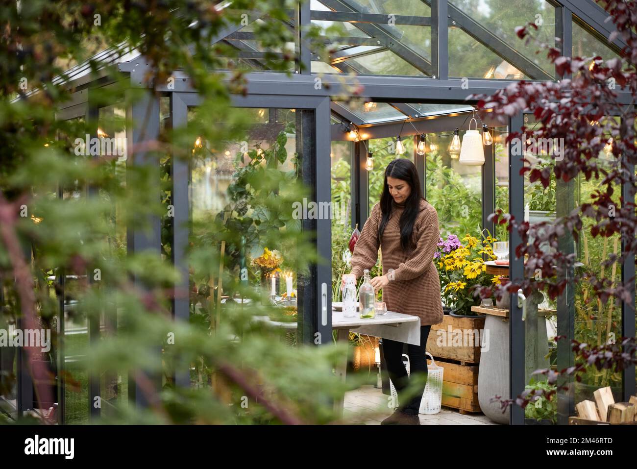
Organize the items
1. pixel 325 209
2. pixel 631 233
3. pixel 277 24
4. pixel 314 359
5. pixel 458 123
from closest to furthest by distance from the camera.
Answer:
1. pixel 314 359
2. pixel 277 24
3. pixel 631 233
4. pixel 325 209
5. pixel 458 123

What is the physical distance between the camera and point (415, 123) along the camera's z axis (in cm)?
764

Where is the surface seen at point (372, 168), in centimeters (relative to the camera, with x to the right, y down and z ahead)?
(67, -82, 857)

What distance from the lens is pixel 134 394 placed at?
3.38 metres

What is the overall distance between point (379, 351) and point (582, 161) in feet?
13.4

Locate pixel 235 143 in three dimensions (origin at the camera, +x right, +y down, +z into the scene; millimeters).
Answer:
(-424, -466, 3518)

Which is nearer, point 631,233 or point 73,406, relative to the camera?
point 631,233

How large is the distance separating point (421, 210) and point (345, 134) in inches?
162

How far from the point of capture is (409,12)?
13.3 feet

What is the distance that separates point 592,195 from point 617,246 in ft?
6.53

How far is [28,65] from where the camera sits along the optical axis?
1144mm

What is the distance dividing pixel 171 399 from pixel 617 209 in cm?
182

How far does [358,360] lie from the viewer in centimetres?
667

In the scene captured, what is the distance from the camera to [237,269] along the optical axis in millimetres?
3467

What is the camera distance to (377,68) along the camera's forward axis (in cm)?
417

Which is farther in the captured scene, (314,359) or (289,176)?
(289,176)

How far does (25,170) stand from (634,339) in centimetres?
229

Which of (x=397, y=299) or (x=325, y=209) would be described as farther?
(x=397, y=299)

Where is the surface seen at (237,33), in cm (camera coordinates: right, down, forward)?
(-43, -106, 362)

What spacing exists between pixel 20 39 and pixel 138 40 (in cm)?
20

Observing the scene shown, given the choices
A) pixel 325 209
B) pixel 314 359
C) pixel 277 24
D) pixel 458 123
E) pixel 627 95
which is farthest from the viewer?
pixel 458 123

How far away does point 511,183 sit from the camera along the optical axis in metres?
4.18

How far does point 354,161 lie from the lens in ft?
29.1
